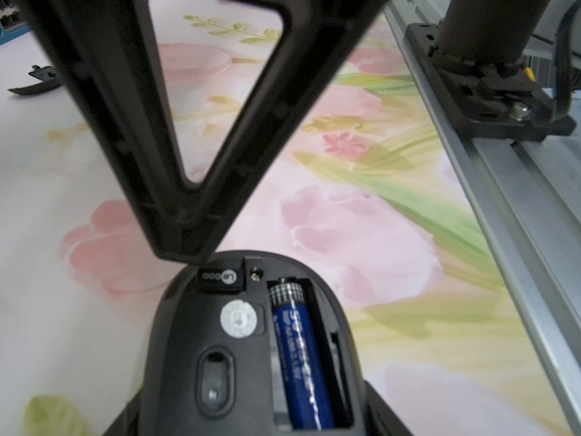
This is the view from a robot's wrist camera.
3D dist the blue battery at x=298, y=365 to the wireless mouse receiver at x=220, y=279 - 29mm.
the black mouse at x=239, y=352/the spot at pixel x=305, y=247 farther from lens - The spot at pixel x=305, y=247.
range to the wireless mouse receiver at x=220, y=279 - 84mm.
